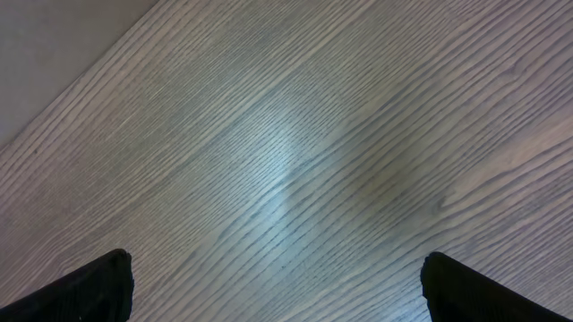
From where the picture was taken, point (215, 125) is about 0.328 m away.
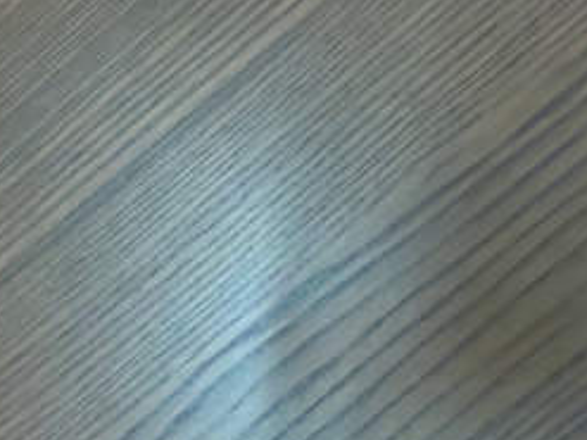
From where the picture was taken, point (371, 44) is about 0.319 m away.
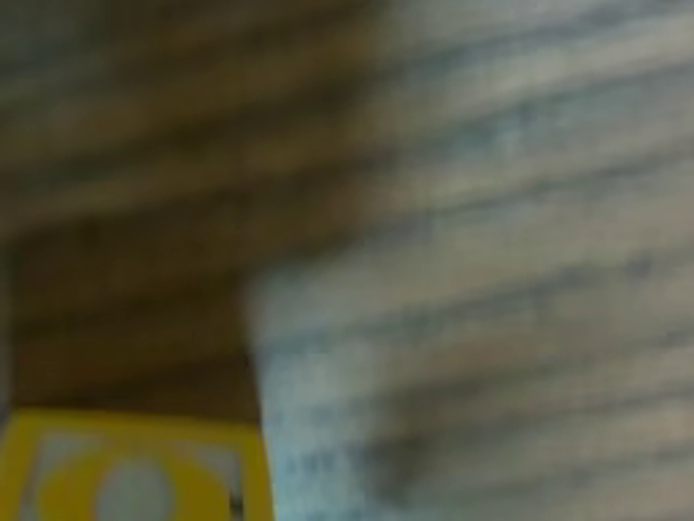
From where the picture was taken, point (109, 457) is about 0.089 m away.
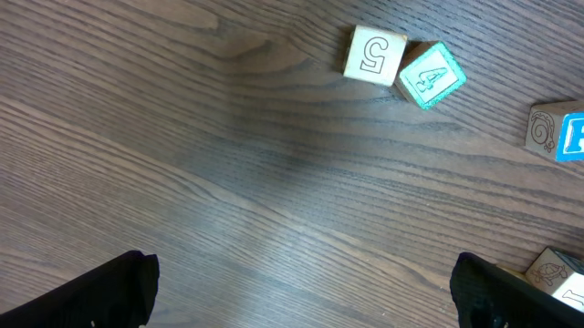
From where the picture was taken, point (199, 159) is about 0.243 m away.
